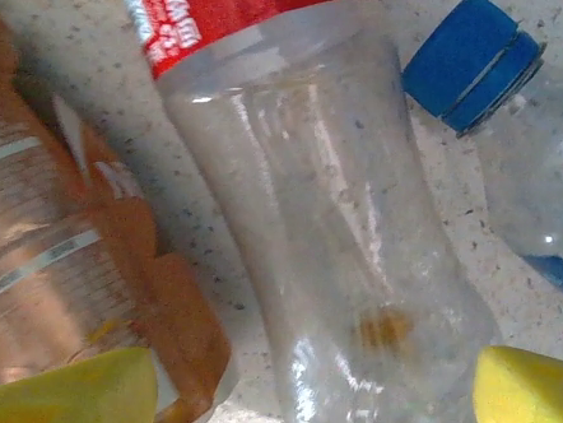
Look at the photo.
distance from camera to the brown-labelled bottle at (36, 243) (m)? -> approx. 0.123 m
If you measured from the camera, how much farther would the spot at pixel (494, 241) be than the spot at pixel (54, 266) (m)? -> approx. 0.036 m
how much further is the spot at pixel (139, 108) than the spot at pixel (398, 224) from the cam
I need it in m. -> approx. 0.055 m
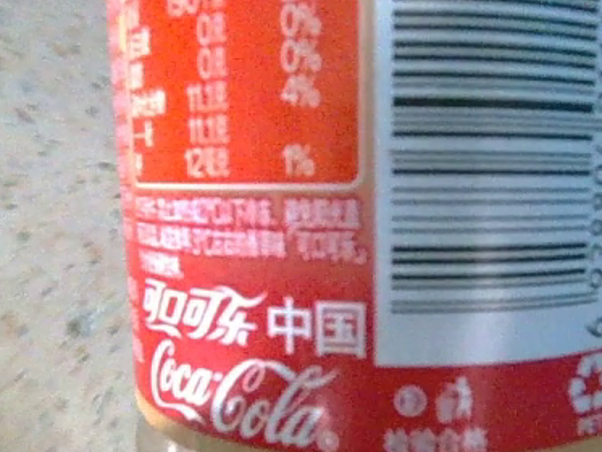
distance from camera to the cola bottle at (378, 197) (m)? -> approx. 0.053 m
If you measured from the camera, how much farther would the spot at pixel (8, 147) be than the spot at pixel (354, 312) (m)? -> approx. 0.115 m
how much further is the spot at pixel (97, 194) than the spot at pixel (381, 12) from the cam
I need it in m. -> approx. 0.116 m
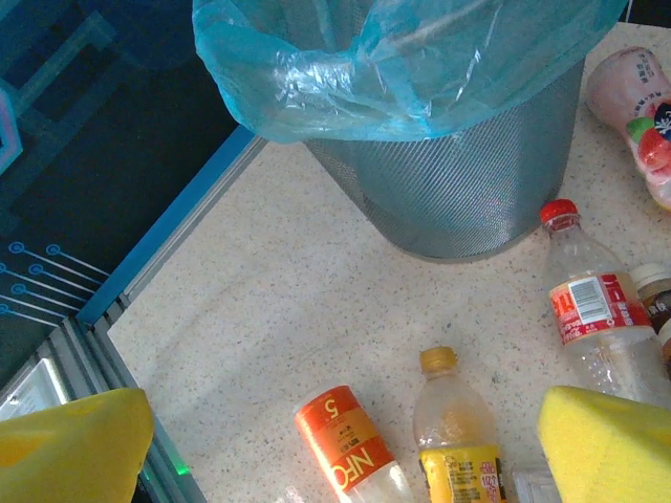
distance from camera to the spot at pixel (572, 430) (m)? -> approx. 0.081 m
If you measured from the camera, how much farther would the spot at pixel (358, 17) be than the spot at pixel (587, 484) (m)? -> approx. 0.289 m
